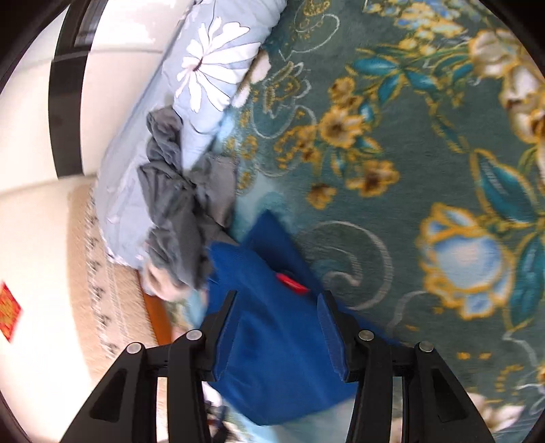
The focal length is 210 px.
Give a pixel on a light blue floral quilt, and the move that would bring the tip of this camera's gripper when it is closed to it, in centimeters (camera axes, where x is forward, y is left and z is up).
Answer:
[211, 68], offset (8.6, 9.4, 28.3)

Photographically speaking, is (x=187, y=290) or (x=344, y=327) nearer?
(x=344, y=327)

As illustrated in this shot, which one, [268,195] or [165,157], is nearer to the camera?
[268,195]

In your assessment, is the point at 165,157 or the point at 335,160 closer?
the point at 335,160

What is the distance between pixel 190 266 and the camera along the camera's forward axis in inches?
11.29

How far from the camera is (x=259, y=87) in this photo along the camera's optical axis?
229mm

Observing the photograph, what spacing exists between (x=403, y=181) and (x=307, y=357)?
0.174 meters

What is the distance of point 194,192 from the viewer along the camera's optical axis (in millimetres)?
343

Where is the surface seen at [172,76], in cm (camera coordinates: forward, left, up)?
(32.7, 24.0, 37.9)

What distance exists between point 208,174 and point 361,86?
0.853 feet

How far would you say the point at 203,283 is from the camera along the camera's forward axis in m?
0.287

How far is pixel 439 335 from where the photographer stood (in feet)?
0.369

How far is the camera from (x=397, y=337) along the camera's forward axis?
0.143 metres

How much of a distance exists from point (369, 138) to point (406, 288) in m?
0.121

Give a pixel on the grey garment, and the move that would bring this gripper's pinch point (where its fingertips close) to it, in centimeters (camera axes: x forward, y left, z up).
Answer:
(173,204), offset (23.9, 20.0, 10.7)

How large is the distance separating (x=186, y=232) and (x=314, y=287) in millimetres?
214

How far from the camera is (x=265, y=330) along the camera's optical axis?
213 millimetres

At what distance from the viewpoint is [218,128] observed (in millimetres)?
314

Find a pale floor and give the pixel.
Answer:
(34, 238)

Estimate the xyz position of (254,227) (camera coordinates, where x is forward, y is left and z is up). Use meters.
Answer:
(0.232, 0.024, 0.014)

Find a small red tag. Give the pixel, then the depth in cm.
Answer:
(291, 283), 19.5 cm
